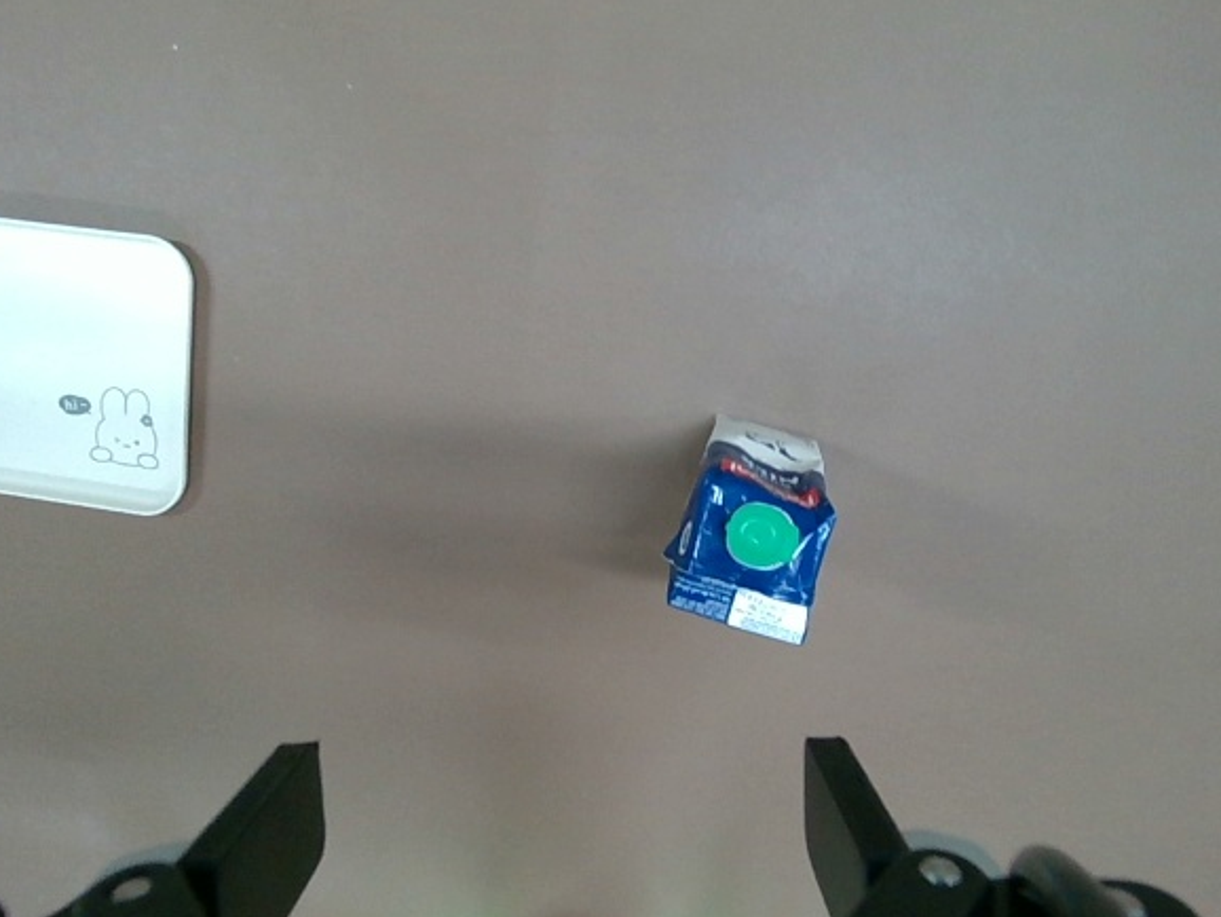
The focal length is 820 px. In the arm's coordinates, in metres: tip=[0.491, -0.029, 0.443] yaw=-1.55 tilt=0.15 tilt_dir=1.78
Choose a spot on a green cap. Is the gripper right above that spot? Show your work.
Green cap: at (761, 531)
Spot straight below the gripper: (686, 450)
Error right in the image ≈ 0.048 m
Error up in the image ≈ -0.014 m
Image right, in the arm's axes = (cos(yaw), sin(yaw)) = (cos(-1.55), sin(-1.55)) = (0.021, -1.000)
Image up, in the arm's axes = (-sin(yaw), cos(yaw)) = (1.000, 0.021)
Move = error right × image right + error up × image up = 0.048 × (0.021, -1.000) + (-0.014) × (1.000, 0.021) = (-0.013, -0.048) m
Target = tip + move = (0.491, -0.029) + (-0.013, -0.048) = (0.478, -0.077) m
Length of the move = √((-0.013)² + (-0.048)²) = 0.050 m
Lined up (within 0.02 m)? 0.050 ≥ 0.02, so no
